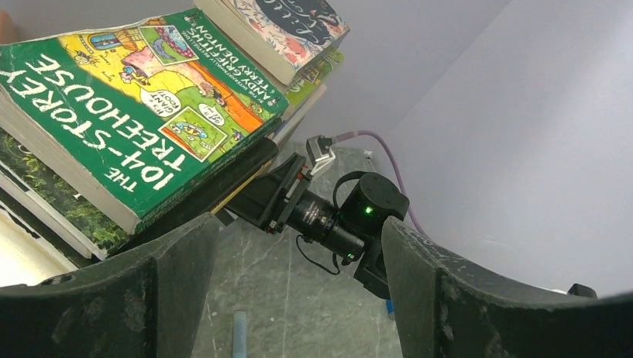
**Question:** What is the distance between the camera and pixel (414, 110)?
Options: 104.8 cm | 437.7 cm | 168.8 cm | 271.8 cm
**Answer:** 104.8 cm

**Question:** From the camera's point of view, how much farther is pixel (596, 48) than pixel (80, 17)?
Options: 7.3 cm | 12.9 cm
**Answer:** 12.9 cm

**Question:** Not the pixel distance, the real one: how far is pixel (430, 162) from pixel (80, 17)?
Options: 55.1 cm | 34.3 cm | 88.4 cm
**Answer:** 88.4 cm

